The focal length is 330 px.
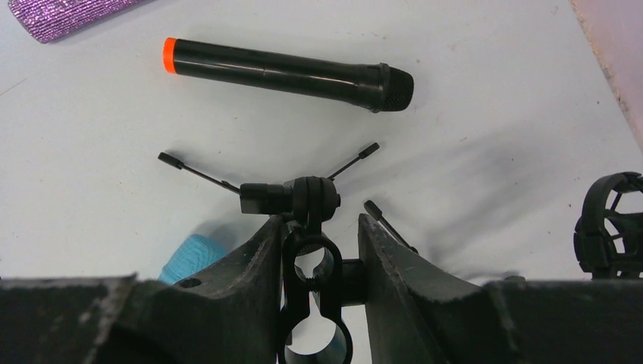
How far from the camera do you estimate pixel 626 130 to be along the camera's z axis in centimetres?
42.5

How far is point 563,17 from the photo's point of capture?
428mm

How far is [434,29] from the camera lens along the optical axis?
15.23 inches

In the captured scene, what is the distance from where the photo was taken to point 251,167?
0.327 m

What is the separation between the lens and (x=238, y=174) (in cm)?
32.4

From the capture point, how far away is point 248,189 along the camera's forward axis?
4.91 inches

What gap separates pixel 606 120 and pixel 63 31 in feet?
2.038

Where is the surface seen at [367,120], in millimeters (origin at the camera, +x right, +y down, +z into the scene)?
(47, -69, 356)

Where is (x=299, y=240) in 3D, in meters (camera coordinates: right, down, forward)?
(-0.009, 0.022, 0.123)

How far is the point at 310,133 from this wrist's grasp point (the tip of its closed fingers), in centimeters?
20.6

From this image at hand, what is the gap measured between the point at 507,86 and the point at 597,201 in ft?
0.831

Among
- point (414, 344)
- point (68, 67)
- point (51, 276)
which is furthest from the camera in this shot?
point (68, 67)

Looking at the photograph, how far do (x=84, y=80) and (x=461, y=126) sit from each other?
0.395 m

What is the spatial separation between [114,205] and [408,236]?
0.955 feet

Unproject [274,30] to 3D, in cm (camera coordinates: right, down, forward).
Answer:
(-5.3, -16.4, 34.9)

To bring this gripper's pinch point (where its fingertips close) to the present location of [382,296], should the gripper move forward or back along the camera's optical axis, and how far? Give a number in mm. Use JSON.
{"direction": "back", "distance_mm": 61}

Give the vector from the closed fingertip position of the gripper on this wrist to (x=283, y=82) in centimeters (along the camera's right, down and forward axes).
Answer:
(-3.8, -11.5, 16.5)

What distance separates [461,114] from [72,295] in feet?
1.327

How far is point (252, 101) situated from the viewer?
335 millimetres

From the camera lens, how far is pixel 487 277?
1.183 ft

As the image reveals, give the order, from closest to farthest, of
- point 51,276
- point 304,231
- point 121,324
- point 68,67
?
point 121,324, point 304,231, point 51,276, point 68,67

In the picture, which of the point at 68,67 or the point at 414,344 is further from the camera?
the point at 68,67

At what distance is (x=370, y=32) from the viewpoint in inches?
14.58

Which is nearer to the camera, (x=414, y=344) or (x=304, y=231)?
(x=414, y=344)

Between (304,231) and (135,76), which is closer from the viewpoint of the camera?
(304,231)

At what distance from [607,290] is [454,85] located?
0.392m

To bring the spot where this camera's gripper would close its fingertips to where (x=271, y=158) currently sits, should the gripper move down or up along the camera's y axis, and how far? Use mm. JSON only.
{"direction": "up", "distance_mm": 43}
